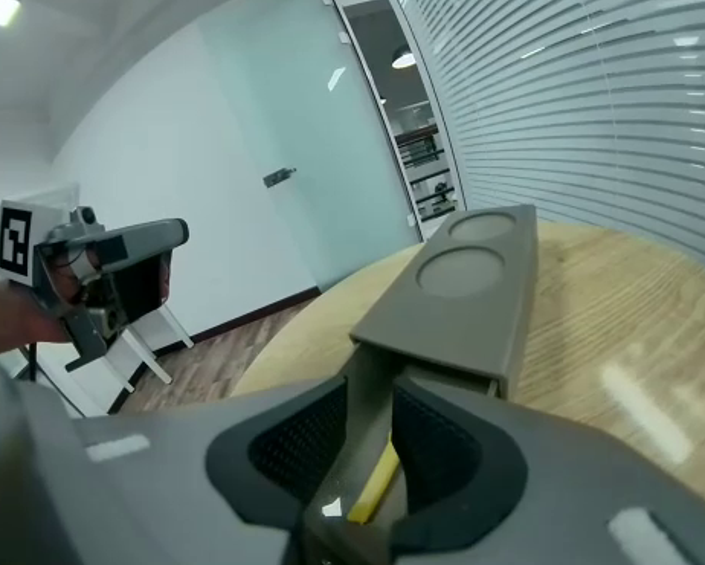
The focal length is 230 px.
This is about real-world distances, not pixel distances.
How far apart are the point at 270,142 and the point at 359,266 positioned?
3.593 ft

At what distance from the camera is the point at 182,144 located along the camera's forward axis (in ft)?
4.274

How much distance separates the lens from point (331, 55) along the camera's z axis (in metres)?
1.104

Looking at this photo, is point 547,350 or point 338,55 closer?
point 547,350

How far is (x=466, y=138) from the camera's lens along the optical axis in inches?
22.60

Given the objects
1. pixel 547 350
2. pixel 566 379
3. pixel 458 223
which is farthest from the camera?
pixel 458 223

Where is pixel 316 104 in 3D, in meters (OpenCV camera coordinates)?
(-0.252, -1.144, 1.247)

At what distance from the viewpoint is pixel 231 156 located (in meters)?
1.365

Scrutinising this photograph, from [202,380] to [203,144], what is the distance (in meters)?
1.750

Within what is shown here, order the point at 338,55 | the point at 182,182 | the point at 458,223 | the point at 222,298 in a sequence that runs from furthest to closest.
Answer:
the point at 222,298
the point at 182,182
the point at 338,55
the point at 458,223

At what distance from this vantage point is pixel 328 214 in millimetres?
1583

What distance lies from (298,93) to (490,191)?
4.498 feet

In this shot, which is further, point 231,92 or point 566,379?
point 231,92

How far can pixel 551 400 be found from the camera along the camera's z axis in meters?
0.119

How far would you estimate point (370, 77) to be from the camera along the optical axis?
120.3cm

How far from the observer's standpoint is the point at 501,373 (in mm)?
102

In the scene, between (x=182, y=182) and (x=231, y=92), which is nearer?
(x=231, y=92)

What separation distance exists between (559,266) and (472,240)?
4.66 inches

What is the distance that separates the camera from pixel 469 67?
1.306 feet

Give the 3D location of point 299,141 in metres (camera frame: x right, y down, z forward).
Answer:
(-0.360, -0.921, 1.346)

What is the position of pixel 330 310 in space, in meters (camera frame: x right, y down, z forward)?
(-0.033, 0.042, 0.343)

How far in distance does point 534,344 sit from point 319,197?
155.4 centimetres

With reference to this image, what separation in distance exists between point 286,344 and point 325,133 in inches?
58.12
